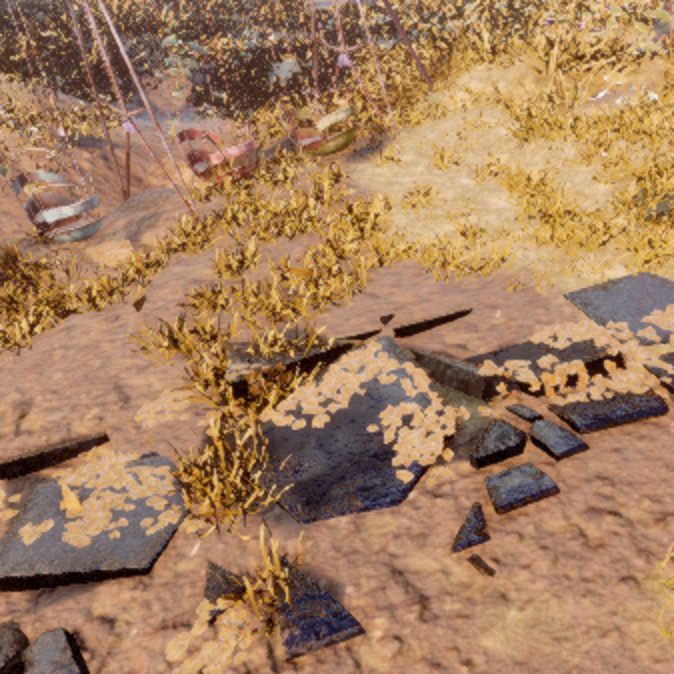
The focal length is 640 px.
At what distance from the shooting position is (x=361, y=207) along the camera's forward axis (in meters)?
12.1

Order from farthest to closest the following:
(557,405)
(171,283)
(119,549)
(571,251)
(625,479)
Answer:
(171,283) > (571,251) > (557,405) > (119,549) > (625,479)

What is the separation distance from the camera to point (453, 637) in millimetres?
4875

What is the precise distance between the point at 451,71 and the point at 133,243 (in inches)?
432

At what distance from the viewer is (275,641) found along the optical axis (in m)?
5.22

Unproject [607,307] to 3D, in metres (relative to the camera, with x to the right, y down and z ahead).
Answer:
(3.74, -0.41, 8.41)

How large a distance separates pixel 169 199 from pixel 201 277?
191 inches

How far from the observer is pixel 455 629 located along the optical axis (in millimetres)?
4930

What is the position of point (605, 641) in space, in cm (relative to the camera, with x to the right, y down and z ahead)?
(209, 237, 455)

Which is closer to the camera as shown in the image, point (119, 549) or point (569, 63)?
point (119, 549)

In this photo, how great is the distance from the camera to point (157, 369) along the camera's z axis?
918 cm

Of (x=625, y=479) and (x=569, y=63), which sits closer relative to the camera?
(x=625, y=479)

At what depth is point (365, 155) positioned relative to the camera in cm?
1662

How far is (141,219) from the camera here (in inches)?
574

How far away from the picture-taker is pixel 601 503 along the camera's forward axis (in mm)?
5662

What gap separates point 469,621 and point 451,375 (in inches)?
127

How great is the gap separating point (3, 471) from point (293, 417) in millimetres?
3228

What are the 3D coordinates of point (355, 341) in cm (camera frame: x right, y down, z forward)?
(30, 9, 888)

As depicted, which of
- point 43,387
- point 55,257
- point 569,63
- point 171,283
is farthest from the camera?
point 569,63

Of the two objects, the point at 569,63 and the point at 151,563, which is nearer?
the point at 151,563

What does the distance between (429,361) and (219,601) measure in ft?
12.5

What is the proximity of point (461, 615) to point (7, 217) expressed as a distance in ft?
48.6

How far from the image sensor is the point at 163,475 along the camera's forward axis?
23.8ft
